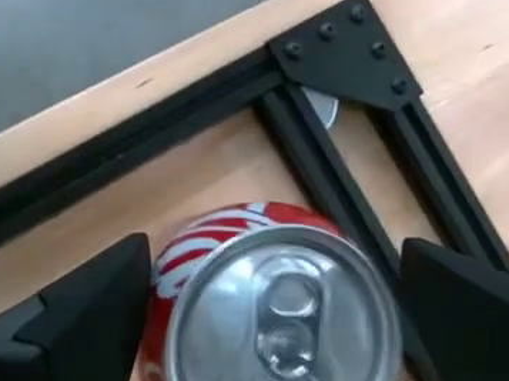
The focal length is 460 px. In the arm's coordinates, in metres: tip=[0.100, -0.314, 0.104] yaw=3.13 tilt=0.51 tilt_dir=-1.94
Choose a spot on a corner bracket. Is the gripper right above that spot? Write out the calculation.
Corner bracket: at (335, 60)
Where the gripper would land: (288, 253)
Error right in the image ≈ 0.055 m
Error up in the image ≈ 0.088 m
Image right, in the arm's axes = (cos(yaw), sin(yaw)) = (cos(3.13), sin(3.13)) = (-1.000, 0.012)
Image up, in the arm's axes = (-sin(yaw), cos(yaw)) = (-0.012, -1.000)
Move = error right × image right + error up × image up = 0.055 × (-1.000, 0.012) + 0.088 × (-0.012, -1.000) = (-0.056, -0.087) m
Goal = tip + move = (0.100, -0.314) + (-0.056, -0.087) = (0.044, -0.401) m
Distance to move = √((-0.056)² + (-0.087)²) = 0.103 m
Lined up (within 0.02 m)? 0.103 ≥ 0.02, so no
